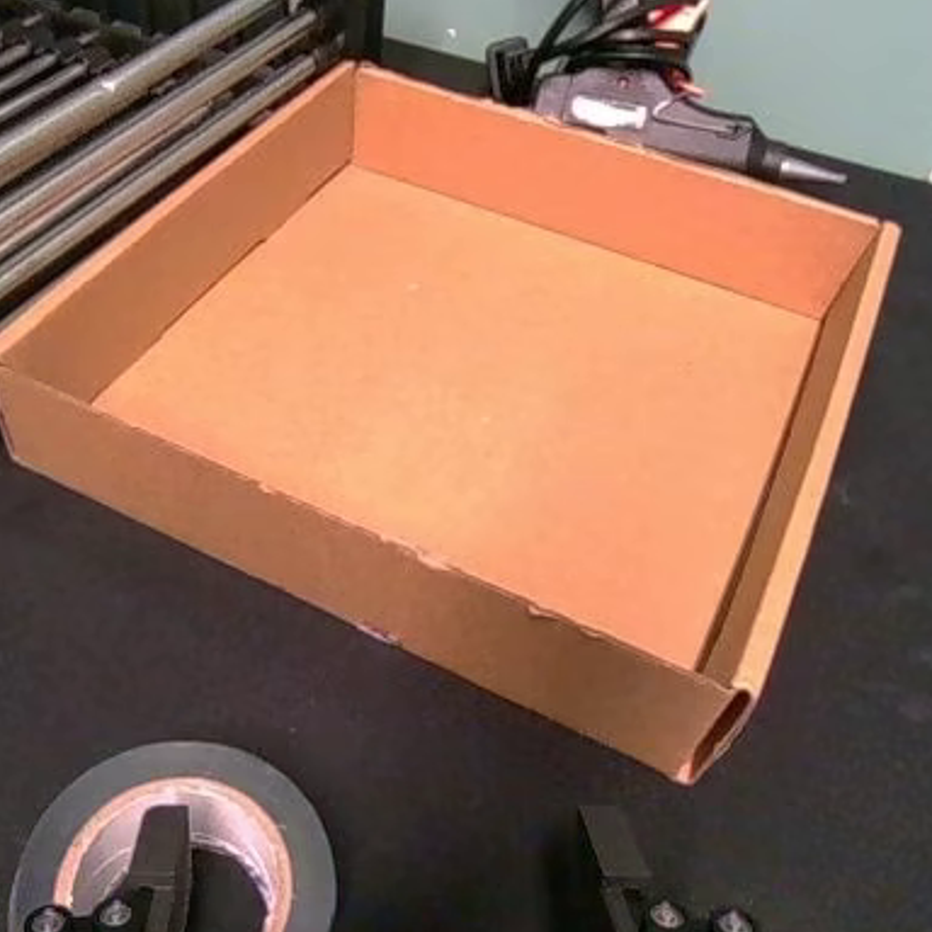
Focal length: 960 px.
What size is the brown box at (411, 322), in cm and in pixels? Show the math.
Actual size ≈ 20.1 cm
Edges: (162, 202), (813, 517)
Apparent size = √((813 - 162)² + (517 - 202)²) = 723 px
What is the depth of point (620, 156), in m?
0.330
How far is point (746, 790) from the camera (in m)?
0.217
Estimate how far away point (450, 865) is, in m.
0.203
